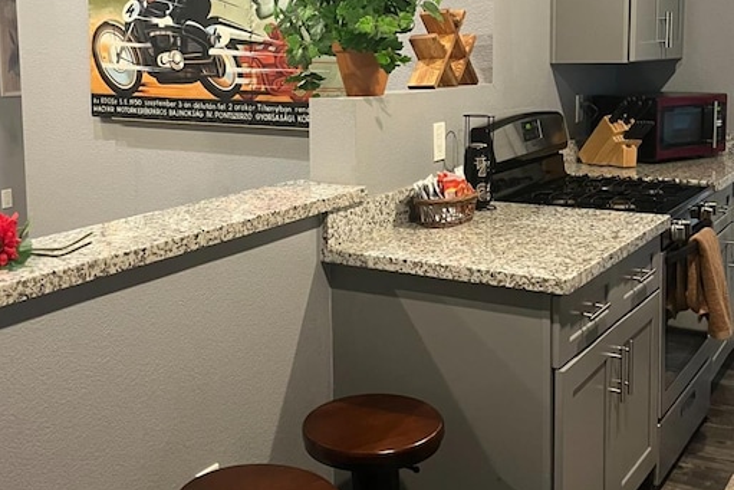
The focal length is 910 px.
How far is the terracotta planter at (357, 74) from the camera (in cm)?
256.8
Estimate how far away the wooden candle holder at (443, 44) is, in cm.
297.3
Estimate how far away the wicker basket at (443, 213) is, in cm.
263.9
